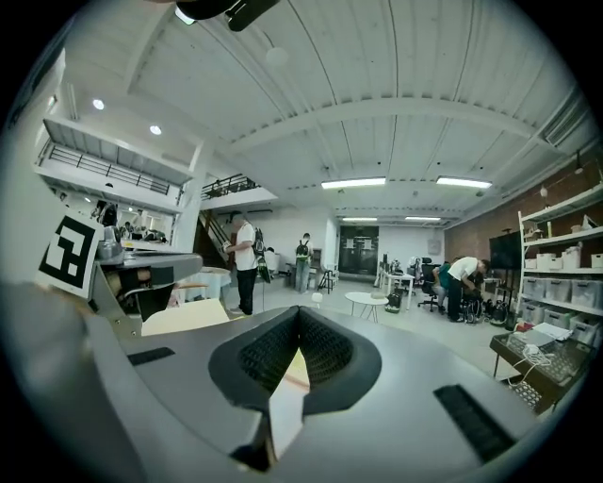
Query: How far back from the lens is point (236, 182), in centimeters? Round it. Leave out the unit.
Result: 562
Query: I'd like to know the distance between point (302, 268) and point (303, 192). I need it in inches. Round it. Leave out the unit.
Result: 87
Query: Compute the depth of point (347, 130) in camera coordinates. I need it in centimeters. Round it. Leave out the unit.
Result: 173
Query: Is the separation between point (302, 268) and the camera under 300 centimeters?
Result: nope
